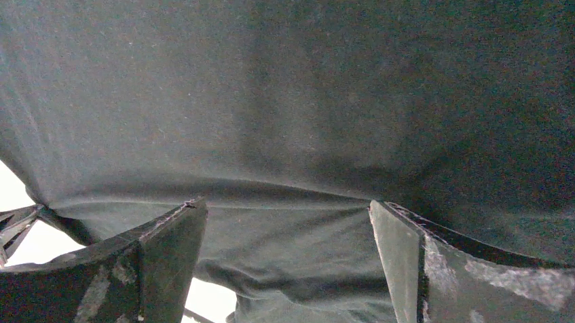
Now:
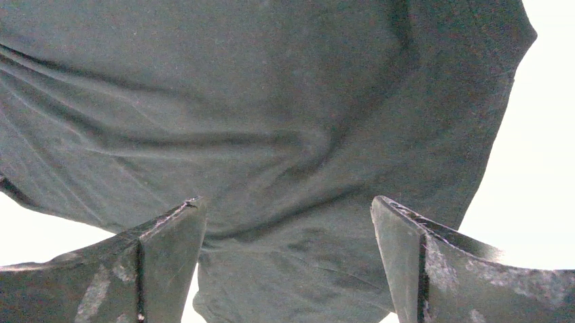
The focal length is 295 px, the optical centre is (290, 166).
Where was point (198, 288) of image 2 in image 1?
[234, 311]
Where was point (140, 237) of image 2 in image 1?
on the gripper
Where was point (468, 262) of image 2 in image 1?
on the gripper
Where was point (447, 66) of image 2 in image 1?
out of view
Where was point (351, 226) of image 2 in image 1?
hidden
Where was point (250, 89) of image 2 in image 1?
[303, 131]
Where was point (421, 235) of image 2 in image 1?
on the gripper
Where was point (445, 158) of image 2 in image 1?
out of view
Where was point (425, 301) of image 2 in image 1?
on the gripper
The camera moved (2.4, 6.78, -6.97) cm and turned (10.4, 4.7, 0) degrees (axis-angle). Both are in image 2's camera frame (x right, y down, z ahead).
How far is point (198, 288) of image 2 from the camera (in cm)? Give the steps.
In image 1: (234, 311)
Lens distortion: small
With the camera's turn undone = (234, 311) rotated by (-10.4, -4.7, 0) degrees = (200, 389)
Disparity in y = 389 - 288 = 101 px
Pixels from centre = 389 - 166 = 223 px
Depth = (focal length * move down - pixels from centre * move ahead) / disparity = (295 * 6.78 - 223 * (-6.97)) / 101 = (2000.1 - (-1554.31)) / 101 = 3554.41 / 101 = 35.2 cm
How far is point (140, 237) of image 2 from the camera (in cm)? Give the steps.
In image 1: it moves with the camera, so can't triangulate
Depth by eye: about 9.1 cm
